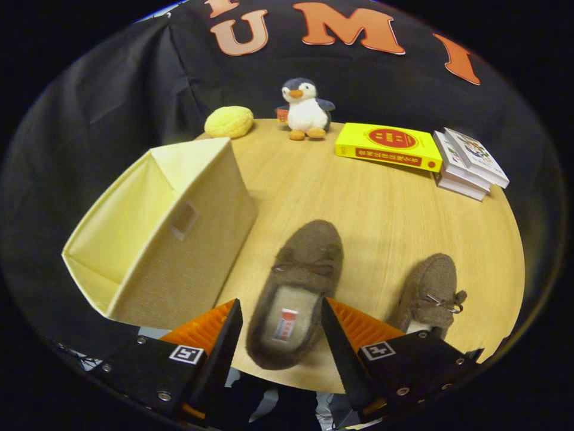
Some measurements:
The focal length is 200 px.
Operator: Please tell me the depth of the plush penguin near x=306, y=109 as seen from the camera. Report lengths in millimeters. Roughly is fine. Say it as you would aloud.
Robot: four hundred seventy-six millimetres
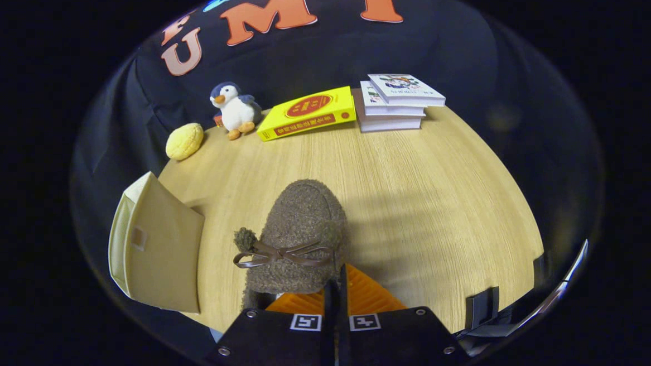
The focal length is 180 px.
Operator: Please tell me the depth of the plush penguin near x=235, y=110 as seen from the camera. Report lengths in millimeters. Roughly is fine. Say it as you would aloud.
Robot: four hundred eighty-nine millimetres
